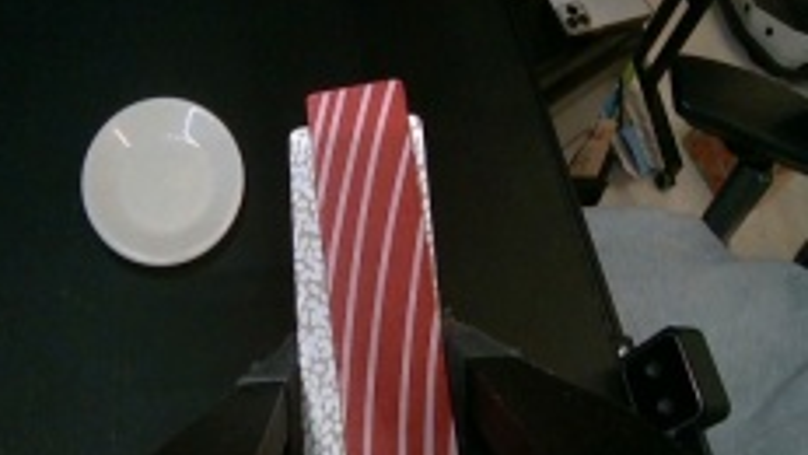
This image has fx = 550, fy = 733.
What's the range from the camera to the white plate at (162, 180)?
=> About 36.5 centimetres.
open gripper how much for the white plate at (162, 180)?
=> I'd say 10.1 centimetres.
